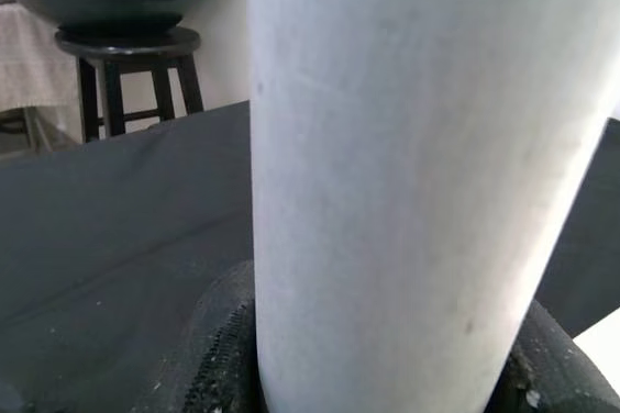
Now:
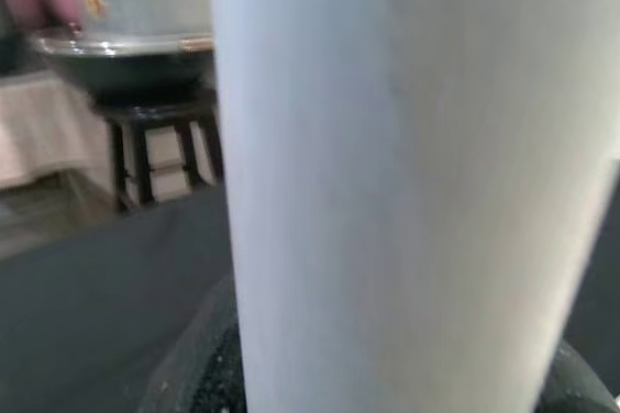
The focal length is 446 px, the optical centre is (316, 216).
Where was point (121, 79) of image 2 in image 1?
[92, 10]
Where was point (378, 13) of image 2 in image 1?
out of view
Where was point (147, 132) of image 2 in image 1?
[122, 76]
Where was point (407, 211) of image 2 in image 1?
out of view
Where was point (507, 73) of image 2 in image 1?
out of view
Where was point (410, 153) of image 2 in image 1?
out of view
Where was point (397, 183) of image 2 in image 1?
out of view
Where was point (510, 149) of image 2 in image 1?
out of view
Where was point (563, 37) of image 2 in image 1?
out of view
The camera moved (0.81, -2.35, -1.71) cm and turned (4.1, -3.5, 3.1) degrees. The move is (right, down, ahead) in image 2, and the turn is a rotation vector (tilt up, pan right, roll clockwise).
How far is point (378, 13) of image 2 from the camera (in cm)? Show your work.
In image 1: out of view, so can't triangulate
Depth ≈ 4.0 cm
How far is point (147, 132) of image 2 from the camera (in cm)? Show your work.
In image 1: (122, 76)
Lens distortion: small
With the camera's turn undone = (122, 76) rotated by (-4.1, 3.5, -3.1) degrees = (151, 123)
Disparity in y = 123 − 132 = -9 px, too small to triangulate
Depth ≈ 84.7 cm
